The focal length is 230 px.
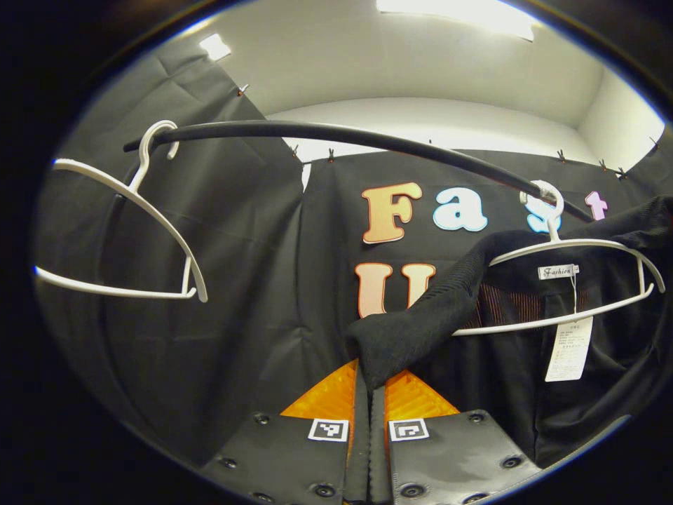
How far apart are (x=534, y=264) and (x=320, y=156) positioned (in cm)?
124.8

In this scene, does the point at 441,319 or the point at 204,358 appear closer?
the point at 441,319

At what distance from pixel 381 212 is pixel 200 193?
71.9cm

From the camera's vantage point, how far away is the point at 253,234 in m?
0.813

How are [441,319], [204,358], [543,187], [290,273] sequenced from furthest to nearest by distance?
[290,273] > [204,358] > [543,187] > [441,319]

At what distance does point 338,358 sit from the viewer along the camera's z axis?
2.946ft

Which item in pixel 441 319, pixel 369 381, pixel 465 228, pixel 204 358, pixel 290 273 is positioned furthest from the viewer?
pixel 290 273

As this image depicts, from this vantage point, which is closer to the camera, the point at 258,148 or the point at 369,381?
the point at 369,381

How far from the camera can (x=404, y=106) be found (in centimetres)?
133.5

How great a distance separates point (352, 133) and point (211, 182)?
62.3 cm

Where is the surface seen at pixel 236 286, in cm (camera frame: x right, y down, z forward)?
(-34.7, 12.9, 71.3)

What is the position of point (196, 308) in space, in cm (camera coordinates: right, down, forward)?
(-41.7, 17.9, 54.8)

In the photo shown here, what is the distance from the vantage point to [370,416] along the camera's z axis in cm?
7.2

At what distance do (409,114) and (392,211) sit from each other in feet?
3.493

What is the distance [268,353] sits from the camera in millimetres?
780

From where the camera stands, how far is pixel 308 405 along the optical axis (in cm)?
7.8

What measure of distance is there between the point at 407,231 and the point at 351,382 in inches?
32.85

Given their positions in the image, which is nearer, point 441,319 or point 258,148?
point 441,319

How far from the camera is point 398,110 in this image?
134.0 centimetres

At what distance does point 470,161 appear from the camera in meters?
0.175

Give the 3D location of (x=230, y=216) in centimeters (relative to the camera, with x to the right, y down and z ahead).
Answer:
(-36.7, -13.8, 70.1)

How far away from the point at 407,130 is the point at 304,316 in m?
1.427

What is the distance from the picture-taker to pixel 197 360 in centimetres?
50.2
